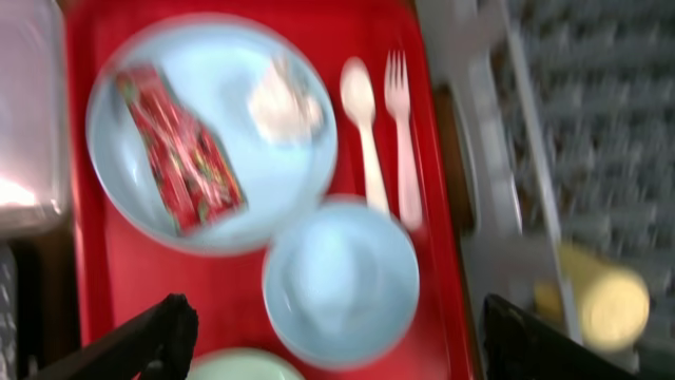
what length is the wrapper
No need to be exact. Spell it out.
Answer:
five inches
Quick check: width of the wrapper? No need to be exact. Spell it out.
Answer:
two inches
The wrapper — depth? No need to be exact. Spell it out.
Answer:
eleven inches
